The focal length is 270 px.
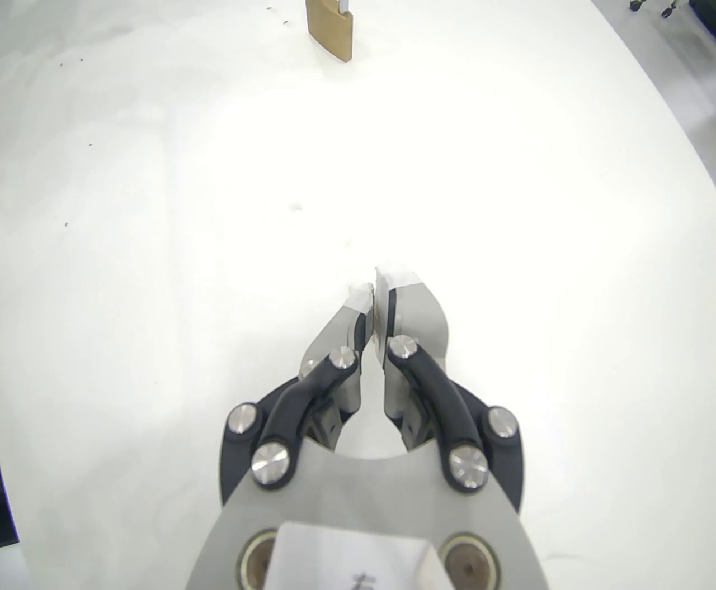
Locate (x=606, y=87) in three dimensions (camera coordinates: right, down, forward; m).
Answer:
(0.223, -0.180, 0.215)

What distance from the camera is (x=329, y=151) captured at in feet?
0.590

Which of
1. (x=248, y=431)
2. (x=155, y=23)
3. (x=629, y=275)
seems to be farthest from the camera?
(x=155, y=23)

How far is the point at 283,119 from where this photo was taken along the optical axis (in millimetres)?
183

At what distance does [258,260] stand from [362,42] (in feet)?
0.647

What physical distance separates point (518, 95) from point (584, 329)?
0.187 m

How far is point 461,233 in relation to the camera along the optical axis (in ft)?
0.571

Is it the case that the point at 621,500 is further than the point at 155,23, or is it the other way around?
the point at 155,23

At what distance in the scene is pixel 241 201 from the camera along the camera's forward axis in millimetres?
169

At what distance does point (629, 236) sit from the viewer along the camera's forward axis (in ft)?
0.604

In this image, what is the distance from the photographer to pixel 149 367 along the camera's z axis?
0.147 meters

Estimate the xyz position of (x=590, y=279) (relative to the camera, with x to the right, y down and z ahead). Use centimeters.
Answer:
(15.9, -0.6, 17.4)

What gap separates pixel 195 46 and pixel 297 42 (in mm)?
82

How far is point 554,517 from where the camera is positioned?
0.143m

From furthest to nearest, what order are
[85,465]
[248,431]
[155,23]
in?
[155,23]
[85,465]
[248,431]

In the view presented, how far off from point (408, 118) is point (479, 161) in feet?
0.196

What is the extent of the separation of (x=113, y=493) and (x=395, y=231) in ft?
0.732

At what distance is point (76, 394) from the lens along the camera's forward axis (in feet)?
0.464

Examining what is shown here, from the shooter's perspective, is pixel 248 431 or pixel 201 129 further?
pixel 201 129

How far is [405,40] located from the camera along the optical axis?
0.678ft

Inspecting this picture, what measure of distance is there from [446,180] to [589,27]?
0.860 ft

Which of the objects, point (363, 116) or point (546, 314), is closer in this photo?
point (546, 314)

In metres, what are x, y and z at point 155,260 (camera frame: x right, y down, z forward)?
(-0.125, -0.017, 0.159)
